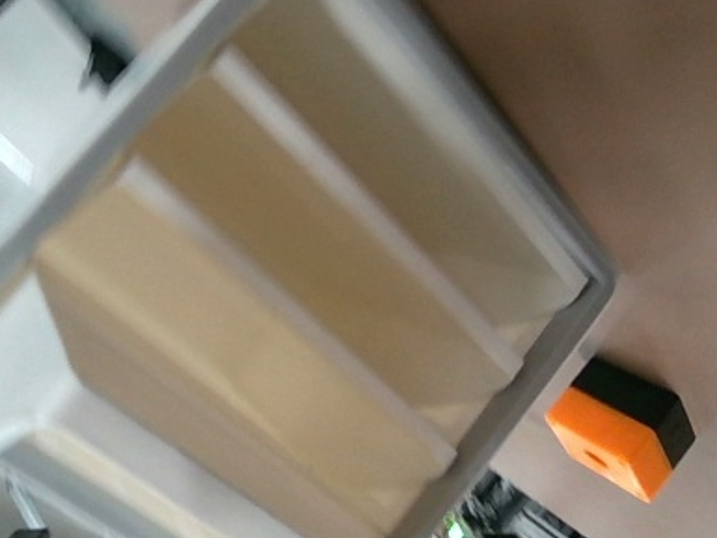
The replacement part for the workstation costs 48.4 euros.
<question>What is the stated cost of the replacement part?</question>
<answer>The replacement part costs 48.4 euros.</answer>
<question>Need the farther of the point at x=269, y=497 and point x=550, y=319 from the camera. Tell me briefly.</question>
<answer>The farther one is point x=550, y=319.</answer>
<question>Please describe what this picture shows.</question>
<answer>The picture shows a blurred, tilted view of a grey-rimmed structure with beige sections separated by pale strips, beside an orange and black block on a brownish surface.</answer>
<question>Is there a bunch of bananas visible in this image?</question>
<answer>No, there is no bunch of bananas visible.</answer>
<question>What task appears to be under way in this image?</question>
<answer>The task cannot be determined from this image alone.</answer>
